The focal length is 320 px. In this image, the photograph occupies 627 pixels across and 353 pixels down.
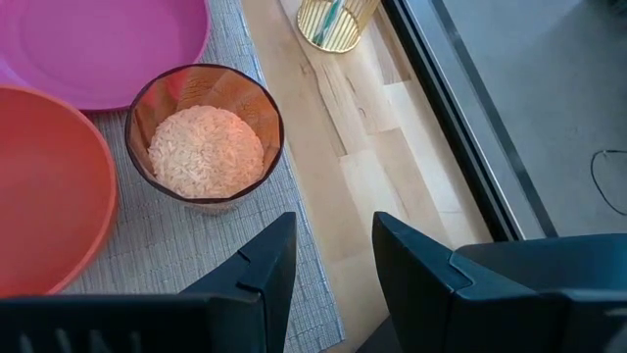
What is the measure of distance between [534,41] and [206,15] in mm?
2067

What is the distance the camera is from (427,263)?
70 mm

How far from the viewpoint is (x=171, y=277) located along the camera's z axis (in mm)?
259

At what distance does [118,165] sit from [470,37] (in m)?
1.846

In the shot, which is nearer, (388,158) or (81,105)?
(81,105)

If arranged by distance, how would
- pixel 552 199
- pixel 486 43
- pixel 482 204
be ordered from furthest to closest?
pixel 486 43, pixel 552 199, pixel 482 204

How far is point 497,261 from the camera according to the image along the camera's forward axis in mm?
242

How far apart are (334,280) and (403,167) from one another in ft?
0.464

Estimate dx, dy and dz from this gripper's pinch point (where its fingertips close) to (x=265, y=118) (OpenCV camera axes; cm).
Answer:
(-4.3, -6.0, 10.9)

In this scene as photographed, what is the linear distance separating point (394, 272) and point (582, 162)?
197.4 cm

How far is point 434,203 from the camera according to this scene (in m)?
0.336

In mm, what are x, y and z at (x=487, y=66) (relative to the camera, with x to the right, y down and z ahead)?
(889, -571, 1609)

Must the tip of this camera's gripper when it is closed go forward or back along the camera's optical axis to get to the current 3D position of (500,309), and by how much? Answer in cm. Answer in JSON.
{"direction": "back", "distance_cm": 6.1}

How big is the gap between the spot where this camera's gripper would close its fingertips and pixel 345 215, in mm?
204

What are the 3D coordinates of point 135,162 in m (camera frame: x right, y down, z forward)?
(-0.096, -0.009, 0.171)

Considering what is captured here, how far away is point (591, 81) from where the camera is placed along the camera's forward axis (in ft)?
5.788

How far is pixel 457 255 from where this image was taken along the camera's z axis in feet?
0.244

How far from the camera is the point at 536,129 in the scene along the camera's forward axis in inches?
60.96

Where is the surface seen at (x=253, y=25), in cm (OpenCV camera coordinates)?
(-6.7, -17.2, 35.7)

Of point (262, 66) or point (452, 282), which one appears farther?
point (262, 66)

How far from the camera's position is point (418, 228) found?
0.323m

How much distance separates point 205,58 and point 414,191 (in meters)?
0.262

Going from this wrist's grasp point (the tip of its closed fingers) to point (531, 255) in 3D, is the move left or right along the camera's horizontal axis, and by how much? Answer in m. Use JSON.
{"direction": "right", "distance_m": 0.144}

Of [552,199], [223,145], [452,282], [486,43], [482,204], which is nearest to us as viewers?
[452,282]

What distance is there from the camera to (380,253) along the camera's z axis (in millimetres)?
97

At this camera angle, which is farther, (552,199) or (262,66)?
(552,199)

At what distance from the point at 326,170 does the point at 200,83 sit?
0.504 ft
